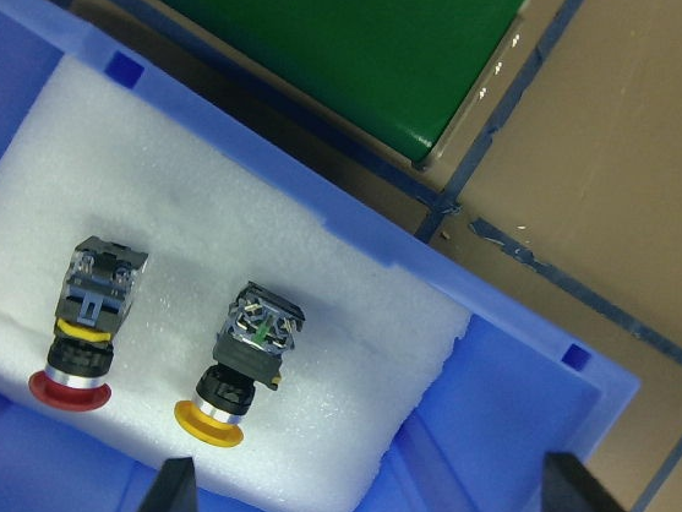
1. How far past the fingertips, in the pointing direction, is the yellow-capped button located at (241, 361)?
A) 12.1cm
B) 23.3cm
A
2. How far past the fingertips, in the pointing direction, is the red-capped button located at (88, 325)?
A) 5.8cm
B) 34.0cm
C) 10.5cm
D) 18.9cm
C
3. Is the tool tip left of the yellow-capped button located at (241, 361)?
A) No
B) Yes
A
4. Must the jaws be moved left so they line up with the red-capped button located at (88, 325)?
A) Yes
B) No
A
